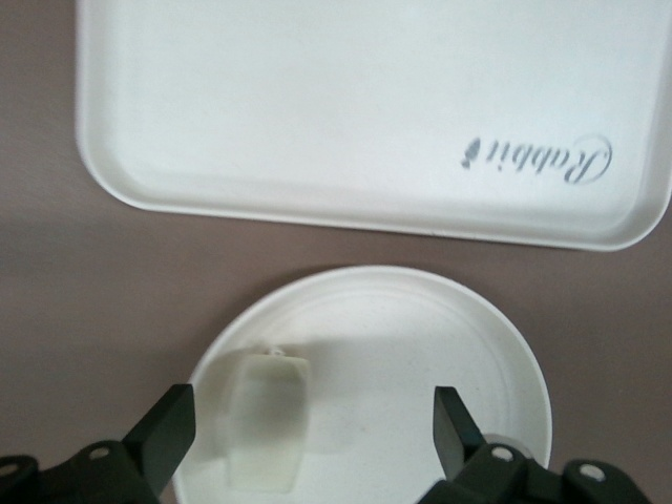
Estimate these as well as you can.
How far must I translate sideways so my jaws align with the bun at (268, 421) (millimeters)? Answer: 27 mm left.
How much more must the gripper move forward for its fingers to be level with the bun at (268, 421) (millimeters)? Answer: 45 mm.
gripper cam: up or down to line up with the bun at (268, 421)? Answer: Down.
